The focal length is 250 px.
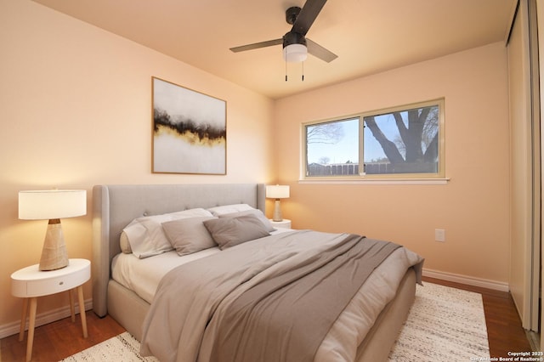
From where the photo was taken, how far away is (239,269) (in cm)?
157

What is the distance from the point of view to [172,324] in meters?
1.41

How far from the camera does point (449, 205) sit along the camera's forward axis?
9.45 feet

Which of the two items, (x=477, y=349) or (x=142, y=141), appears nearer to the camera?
(x=477, y=349)

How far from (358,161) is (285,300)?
112 inches

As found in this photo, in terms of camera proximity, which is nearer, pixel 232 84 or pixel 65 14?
pixel 65 14

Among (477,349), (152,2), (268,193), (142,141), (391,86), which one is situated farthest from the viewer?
(268,193)

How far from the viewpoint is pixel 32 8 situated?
200cm

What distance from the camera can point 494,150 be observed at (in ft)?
8.68

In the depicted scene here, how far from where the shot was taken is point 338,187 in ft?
12.1

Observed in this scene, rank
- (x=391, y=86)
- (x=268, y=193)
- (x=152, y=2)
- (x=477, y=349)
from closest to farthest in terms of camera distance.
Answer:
1. (x=477, y=349)
2. (x=152, y=2)
3. (x=391, y=86)
4. (x=268, y=193)

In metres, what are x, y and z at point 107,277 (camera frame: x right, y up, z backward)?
(-1.44, -0.85, -2.18)

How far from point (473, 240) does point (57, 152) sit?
4209 millimetres

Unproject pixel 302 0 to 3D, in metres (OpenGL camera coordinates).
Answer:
(0.24, 1.41, -1.94)

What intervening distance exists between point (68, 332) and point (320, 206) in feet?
10.3

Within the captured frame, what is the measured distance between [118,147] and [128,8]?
4.03 ft

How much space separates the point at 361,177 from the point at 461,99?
56.1 inches

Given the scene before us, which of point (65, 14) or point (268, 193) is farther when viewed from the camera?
point (268, 193)

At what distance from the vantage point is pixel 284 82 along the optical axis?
359 centimetres

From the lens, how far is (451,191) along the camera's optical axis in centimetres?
287

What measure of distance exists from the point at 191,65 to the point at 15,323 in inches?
117

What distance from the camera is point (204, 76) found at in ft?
10.7

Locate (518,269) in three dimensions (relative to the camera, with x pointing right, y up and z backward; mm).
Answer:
(2106, -758, -2119)
